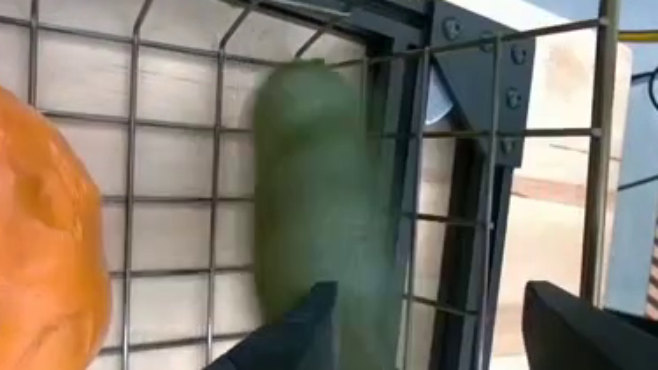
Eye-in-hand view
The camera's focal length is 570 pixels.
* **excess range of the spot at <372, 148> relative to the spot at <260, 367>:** 0.164 m
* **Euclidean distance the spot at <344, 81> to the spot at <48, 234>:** 0.128 m
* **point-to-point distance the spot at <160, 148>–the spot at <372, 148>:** 0.081 m
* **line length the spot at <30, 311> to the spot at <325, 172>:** 0.110 m
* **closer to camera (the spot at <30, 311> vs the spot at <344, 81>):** the spot at <30, 311>
